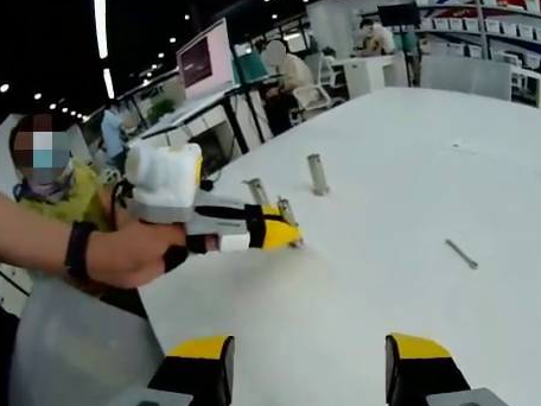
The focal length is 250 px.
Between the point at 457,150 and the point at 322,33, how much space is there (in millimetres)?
5203

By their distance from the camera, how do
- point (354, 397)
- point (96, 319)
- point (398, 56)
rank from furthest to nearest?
point (398, 56) → point (96, 319) → point (354, 397)

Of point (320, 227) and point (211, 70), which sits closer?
point (320, 227)

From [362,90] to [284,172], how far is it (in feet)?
10.333

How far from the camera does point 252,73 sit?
5.784 feet

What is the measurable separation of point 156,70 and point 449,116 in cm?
554.2

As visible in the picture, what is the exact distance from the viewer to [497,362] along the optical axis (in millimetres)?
106

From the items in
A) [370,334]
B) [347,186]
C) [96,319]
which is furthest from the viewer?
[347,186]

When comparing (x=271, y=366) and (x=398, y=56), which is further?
(x=398, y=56)

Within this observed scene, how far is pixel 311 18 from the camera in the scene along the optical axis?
4180mm

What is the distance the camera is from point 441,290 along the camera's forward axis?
188 millimetres

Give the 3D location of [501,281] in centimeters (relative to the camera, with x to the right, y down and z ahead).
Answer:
(22.6, 7.3, 16.0)

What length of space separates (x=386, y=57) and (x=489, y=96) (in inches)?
120.28

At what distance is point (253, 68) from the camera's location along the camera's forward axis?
173.8cm

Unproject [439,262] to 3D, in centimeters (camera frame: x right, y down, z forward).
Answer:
(17.6, 6.0, 21.4)

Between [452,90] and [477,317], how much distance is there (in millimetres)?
1030

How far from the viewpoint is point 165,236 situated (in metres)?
0.232

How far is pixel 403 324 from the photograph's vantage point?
0.178m

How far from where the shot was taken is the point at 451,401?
0.126ft

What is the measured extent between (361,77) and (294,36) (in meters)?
2.447

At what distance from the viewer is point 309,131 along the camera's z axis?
2.281 ft

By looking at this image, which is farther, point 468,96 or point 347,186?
point 468,96

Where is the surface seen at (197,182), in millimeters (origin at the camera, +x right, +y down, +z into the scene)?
(-73, -21, 243)
